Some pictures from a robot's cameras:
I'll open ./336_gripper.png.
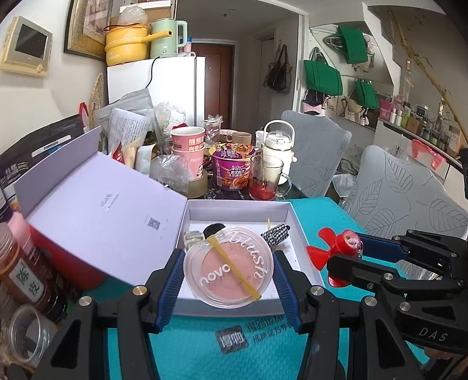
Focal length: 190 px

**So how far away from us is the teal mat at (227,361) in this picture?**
Depth: 17.7 cm.

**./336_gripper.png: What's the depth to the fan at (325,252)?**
Depth: 12.3 cm.

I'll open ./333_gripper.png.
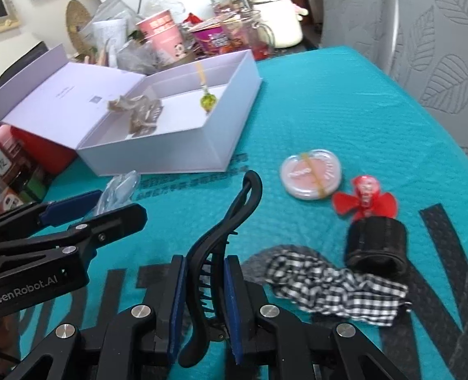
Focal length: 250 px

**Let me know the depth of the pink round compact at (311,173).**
The pink round compact at (311,173) sits about 21.2 cm away.

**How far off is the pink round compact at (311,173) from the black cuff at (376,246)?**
It's about 10.1 cm.

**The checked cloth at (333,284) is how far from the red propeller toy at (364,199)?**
The distance is about 6.4 cm.

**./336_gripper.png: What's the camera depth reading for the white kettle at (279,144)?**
53.1 cm.

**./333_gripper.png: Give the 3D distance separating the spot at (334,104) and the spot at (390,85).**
~9.4 cm

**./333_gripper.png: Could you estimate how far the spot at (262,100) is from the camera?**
Somewhere near 34.6 cm.

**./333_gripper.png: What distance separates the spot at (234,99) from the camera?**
Looks like 29.4 cm.

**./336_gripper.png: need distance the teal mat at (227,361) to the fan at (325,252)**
Roughly 19.9 cm.

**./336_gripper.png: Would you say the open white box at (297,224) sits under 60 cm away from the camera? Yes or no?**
yes

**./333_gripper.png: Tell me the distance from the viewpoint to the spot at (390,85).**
26.9 cm from the camera.

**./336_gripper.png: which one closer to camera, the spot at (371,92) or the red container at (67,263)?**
Pretty sure it's the red container at (67,263).

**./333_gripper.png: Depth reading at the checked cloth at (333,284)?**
Its depth is about 13.5 cm.

